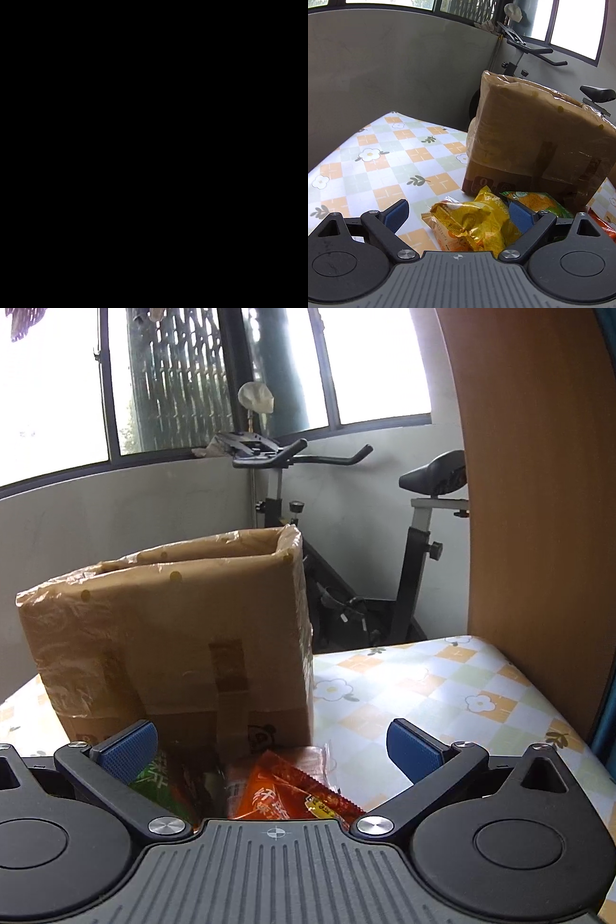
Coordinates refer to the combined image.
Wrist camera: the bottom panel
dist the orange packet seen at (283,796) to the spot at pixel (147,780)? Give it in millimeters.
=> 104 millimeters
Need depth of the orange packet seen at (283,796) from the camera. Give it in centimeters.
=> 21 centimeters
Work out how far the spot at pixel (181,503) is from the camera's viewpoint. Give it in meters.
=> 1.37 meters
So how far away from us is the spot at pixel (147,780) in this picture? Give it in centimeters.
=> 22 centimeters
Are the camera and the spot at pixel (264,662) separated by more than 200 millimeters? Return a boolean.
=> True
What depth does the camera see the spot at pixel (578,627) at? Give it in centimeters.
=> 47 centimeters
